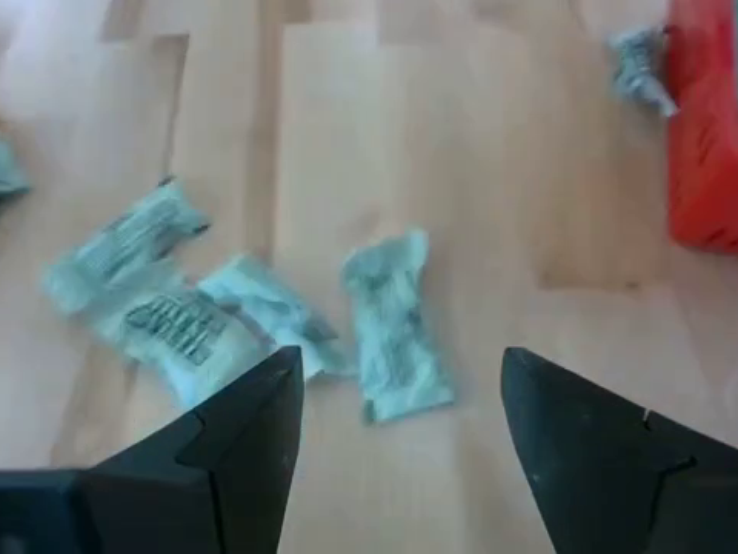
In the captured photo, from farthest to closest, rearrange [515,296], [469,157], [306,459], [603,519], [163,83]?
[163,83]
[469,157]
[515,296]
[306,459]
[603,519]

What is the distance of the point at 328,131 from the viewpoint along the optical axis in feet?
0.652

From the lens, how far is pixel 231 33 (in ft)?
0.750

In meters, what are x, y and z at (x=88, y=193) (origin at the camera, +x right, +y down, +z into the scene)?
(-0.109, -0.032, 0.190)

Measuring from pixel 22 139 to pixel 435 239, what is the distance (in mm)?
177

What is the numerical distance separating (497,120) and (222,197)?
0.111 m

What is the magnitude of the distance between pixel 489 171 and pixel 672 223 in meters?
0.063

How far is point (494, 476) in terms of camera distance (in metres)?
0.139

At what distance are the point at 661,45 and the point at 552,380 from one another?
177mm

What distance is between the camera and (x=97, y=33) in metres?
0.234

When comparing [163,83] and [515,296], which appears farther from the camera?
[163,83]

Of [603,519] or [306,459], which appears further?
[306,459]

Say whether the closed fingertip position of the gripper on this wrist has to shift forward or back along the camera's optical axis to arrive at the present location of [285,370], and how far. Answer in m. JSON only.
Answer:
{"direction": "back", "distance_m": 0.018}

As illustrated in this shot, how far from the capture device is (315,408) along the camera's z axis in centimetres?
14.9

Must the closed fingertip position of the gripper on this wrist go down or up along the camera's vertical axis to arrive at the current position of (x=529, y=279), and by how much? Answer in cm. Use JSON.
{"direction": "up", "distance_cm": 1.9}

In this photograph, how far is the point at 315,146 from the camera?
196 millimetres

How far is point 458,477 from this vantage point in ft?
0.455

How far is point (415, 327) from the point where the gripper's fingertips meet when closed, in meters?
0.044

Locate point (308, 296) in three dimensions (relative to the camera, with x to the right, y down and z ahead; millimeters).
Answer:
(-20, 6, 166)

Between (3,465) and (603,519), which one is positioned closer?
(603,519)

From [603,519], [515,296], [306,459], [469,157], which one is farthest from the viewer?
[469,157]

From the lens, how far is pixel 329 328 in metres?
0.158

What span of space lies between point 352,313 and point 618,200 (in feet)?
0.338

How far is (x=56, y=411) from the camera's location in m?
0.151

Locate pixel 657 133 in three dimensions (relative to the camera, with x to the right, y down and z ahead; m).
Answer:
(0.110, -0.055, 0.191)

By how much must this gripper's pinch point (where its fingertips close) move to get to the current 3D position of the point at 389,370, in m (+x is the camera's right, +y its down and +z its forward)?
(-0.002, 0.008, 0.039)

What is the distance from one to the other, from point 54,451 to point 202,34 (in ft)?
0.608
